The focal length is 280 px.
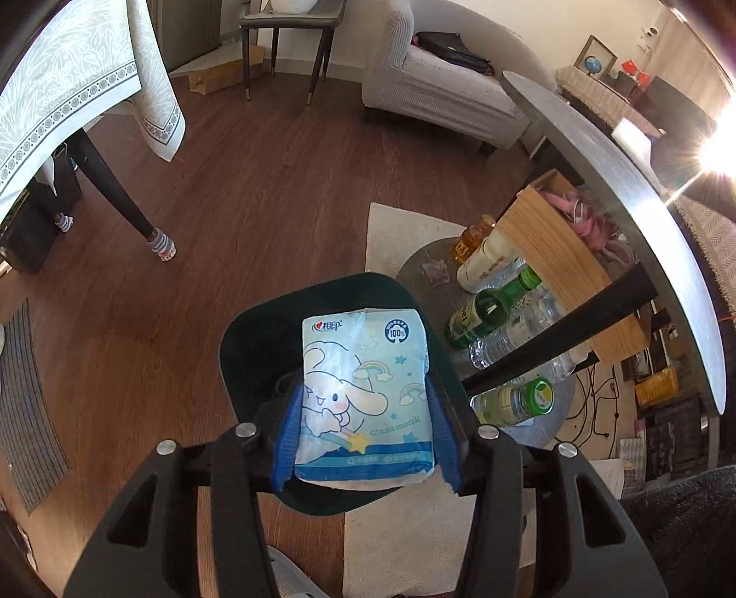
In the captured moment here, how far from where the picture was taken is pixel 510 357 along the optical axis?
0.848ft

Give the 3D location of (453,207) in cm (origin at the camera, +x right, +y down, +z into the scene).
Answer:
(29.0, -32.0, 86.2)

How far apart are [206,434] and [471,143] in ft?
4.932

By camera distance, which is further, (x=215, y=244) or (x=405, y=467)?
(x=215, y=244)

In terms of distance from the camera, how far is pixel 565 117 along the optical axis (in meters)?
0.169

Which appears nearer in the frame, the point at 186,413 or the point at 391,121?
the point at 186,413

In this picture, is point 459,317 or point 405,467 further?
point 459,317

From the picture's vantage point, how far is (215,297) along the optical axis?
55.6 centimetres

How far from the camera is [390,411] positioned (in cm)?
10.3

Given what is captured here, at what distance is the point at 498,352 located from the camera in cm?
42.6

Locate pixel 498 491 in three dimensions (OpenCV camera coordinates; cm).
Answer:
(3.3, 4.6, 5.2)

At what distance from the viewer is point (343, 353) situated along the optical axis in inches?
4.59

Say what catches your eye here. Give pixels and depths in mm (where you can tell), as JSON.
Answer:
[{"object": "dark green round trash bin", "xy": [258, 341], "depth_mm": 317}, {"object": "grey marble round table", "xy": [644, 203]}, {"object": "bottles", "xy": [497, 304], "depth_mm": 384}, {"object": "light-blue cartoon-printed tissue pack", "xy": [366, 396], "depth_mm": 107}]

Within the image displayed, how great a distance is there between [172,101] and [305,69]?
1379mm

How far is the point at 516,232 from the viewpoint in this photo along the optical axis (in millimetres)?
295

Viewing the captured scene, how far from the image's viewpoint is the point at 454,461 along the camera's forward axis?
0.070m

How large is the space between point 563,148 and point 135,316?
29.44 inches

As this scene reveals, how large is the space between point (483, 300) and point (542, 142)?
148.5cm
